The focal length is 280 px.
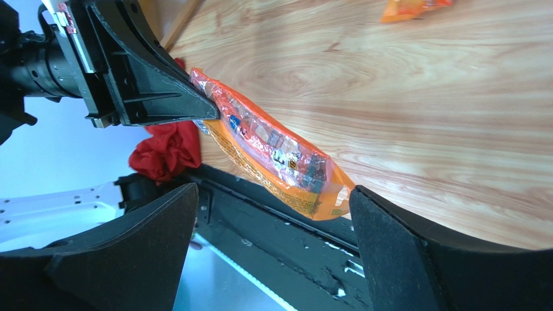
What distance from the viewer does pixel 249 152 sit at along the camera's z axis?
0.213 metres

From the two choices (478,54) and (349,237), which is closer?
(478,54)

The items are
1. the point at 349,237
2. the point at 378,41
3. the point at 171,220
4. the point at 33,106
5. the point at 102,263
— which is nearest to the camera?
the point at 102,263

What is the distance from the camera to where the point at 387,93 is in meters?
0.292

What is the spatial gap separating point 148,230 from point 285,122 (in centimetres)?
32.8

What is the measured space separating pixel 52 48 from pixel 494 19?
367 millimetres

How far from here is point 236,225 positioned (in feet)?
1.632

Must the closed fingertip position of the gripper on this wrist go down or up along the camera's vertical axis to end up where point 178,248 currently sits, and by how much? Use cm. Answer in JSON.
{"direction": "down", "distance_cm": 2.3}

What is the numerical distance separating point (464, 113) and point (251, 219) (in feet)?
1.105

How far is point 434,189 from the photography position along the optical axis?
0.864 feet

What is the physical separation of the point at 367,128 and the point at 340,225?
0.409 ft

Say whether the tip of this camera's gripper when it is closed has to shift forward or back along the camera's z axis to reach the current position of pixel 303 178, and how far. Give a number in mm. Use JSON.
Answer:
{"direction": "forward", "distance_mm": 40}

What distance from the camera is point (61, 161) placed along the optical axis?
0.708 meters

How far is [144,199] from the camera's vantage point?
1.709 ft

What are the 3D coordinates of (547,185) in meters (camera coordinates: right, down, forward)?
(0.205, 0.023, 0.207)

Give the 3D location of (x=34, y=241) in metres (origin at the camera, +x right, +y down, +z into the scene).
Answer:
(-0.423, 0.155, 0.490)

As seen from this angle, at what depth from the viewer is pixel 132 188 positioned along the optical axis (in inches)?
20.39

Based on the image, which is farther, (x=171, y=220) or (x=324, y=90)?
(x=324, y=90)

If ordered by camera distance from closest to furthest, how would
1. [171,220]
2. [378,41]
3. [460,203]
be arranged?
1. [171,220]
2. [460,203]
3. [378,41]

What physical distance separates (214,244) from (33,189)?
50.0 cm

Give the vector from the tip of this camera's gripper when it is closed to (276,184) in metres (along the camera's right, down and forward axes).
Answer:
(0.003, 0.005, 0.057)

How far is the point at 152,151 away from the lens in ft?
1.877

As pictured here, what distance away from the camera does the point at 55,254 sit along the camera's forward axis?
0.175 feet

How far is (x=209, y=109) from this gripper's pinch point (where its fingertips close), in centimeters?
11.7

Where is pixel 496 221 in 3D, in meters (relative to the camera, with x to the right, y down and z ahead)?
(0.186, 0.056, 0.230)

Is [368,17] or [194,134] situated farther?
[194,134]

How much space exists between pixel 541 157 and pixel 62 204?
59.5 cm
